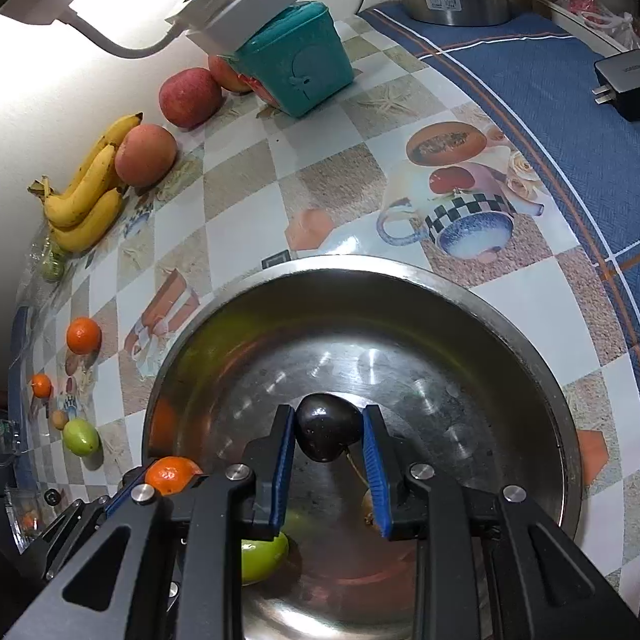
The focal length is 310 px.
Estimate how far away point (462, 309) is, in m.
0.110
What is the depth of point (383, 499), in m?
0.071
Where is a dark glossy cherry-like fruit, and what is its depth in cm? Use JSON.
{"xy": [326, 432], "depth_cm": 11.4}
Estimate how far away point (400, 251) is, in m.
0.156
